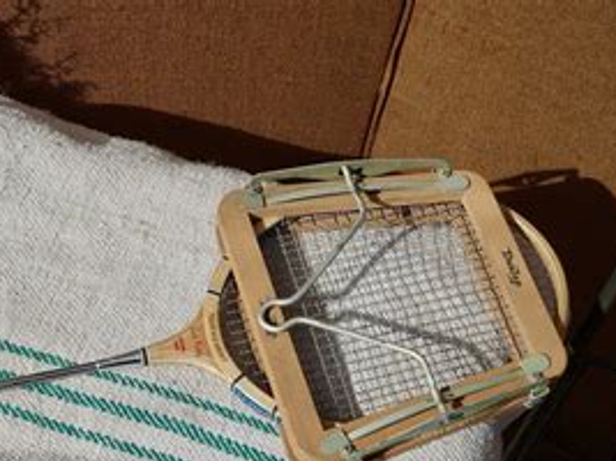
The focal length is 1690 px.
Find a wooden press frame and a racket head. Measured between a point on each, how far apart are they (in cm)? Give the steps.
Wooden press frame: at (407, 416), depth ≈ 108.2 cm
Racket head: at (393, 298), depth ≈ 115.2 cm
Gap in the image plane ≈ 7.6 cm
Depth gap = 115.2 - 108.2 = 7.0 cm
Distance = sqrt(gap in the image plane^2 + depth gap^2) = sqrt(7.6^2 + 7.0^2) = 10.3 cm
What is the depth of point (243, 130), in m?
1.456
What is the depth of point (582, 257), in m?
1.415
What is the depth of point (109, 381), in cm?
118.8
